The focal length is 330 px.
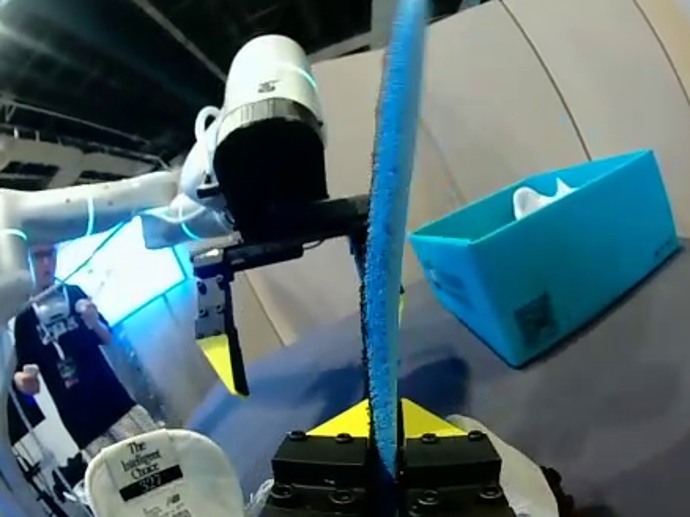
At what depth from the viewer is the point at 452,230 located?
638 mm

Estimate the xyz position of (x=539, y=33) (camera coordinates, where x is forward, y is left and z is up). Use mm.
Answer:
(1326, -1039, 1318)

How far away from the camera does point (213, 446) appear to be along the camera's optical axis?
0.428ft

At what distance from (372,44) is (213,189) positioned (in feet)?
18.424

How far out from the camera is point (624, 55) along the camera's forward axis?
1.085 m

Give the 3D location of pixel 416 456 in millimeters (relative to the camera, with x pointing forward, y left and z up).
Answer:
(71, -17, -50)

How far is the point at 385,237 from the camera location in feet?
0.229

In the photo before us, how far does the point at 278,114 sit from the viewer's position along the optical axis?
0.573ft

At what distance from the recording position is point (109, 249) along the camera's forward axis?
5.912 feet

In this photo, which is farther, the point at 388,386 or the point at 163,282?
the point at 163,282

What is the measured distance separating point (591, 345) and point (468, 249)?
160 mm

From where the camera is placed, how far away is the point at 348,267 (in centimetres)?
166.7

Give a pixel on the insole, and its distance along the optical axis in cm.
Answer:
(393,207), 6.9 cm

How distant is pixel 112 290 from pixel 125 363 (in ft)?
1.785

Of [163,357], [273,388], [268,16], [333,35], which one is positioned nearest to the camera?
[273,388]

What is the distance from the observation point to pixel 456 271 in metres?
0.368

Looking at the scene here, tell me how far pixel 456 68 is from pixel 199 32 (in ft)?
12.889

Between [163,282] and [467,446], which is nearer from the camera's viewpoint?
[467,446]
